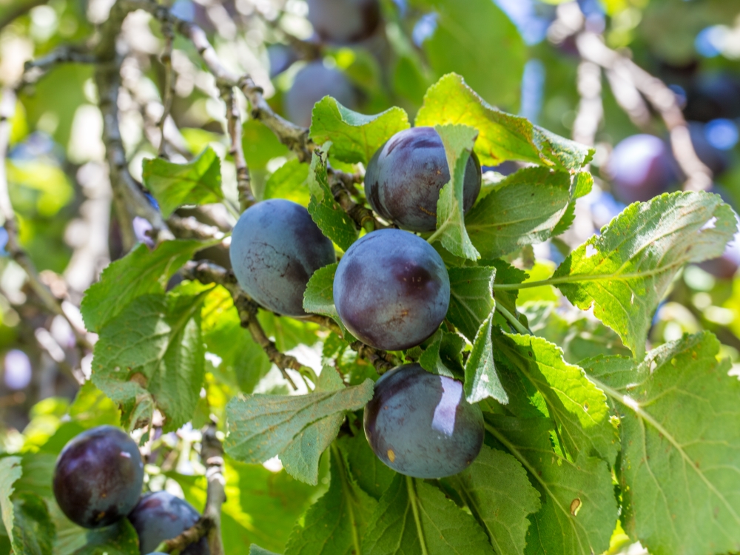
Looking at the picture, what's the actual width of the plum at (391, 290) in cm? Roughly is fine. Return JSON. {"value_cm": 3}
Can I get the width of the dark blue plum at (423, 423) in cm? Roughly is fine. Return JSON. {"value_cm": 4}
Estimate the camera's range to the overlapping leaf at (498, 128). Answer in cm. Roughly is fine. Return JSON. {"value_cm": 34}
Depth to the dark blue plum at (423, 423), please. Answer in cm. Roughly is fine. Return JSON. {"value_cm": 29}
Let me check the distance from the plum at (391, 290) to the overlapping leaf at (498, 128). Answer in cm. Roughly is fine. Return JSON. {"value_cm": 9}
